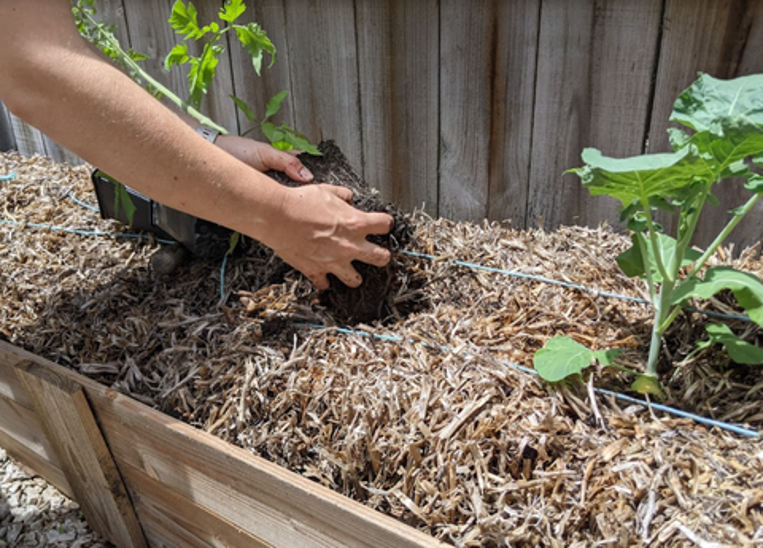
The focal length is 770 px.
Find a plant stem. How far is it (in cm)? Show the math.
Pixel: (154, 81)
Edges: (86, 16), (224, 134)
Size in the image = sqrt((224 - 86)**2 + (134 - 16)**2) = 182 px
Physical size ~ 25.5 cm
Distance from the camera = focal length * physical size / size in the image = 770 * 25.5 / 182 = 107.9 cm
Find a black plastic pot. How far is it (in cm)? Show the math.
Pixel: (162, 219)
Edges: (92, 183), (228, 248)
Size in the image = sqrt((228 - 92)**2 + (248 - 183)**2) = 151 px
Physical size ~ 20.6 cm
Distance from the camera = focal length * physical size / size in the image = 770 * 20.6 / 151 = 105.0 cm
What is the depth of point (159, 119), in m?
0.80
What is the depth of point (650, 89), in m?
1.00
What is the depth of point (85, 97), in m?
0.77
